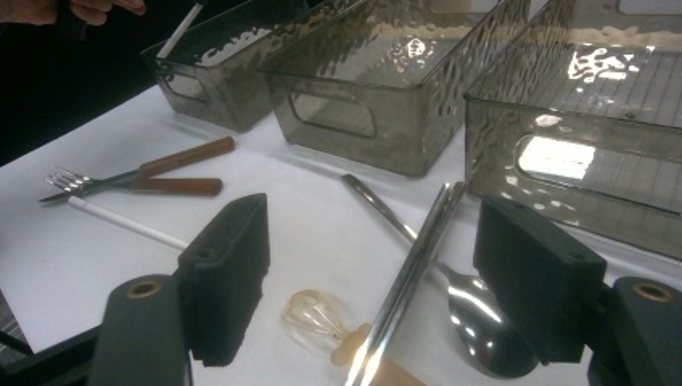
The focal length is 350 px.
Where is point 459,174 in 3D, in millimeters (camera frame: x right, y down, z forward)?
(89, -14, 263)

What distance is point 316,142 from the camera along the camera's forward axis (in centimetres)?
31.3

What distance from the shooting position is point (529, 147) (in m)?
0.227

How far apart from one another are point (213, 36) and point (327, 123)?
27.8 centimetres

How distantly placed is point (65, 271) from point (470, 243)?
305 mm

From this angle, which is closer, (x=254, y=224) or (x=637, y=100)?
(x=254, y=224)

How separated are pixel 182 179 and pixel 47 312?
5.40 inches

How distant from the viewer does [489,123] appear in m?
0.196

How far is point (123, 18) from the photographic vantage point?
54.3 cm

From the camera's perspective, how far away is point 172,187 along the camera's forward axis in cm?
31.5

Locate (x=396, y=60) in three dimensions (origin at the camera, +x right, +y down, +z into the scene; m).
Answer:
(0.068, -0.162, 0.426)

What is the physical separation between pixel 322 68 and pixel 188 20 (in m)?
0.191

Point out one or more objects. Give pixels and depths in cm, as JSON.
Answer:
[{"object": "shiny spoon", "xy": [473, 317], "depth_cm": 17.7}, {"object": "long metal stick", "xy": [407, 279], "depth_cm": 18.8}]

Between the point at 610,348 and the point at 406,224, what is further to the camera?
the point at 406,224

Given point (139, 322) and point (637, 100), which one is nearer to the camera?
point (139, 322)

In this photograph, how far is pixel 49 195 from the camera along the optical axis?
0.364 meters

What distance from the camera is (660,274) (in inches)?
7.03

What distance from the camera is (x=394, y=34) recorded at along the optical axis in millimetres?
447
